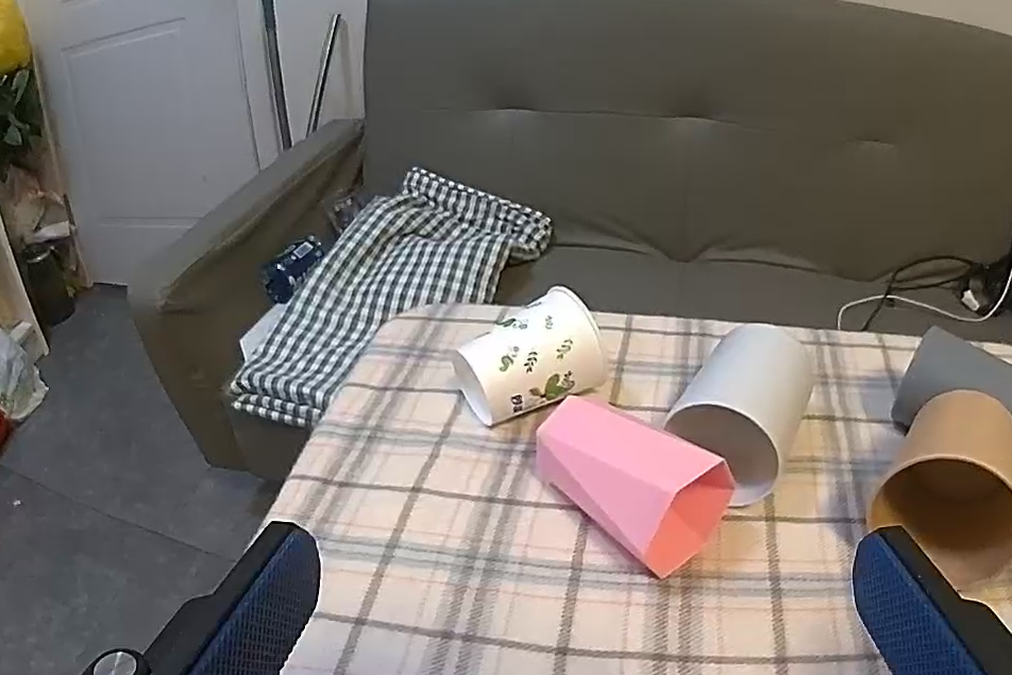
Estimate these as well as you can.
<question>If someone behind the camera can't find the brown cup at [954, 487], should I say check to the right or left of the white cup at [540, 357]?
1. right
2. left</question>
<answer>1</answer>
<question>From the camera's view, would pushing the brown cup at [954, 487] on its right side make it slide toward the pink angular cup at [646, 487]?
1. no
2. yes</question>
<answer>2</answer>
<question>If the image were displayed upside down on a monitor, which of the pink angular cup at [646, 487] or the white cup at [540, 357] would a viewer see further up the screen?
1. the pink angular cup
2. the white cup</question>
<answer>1</answer>
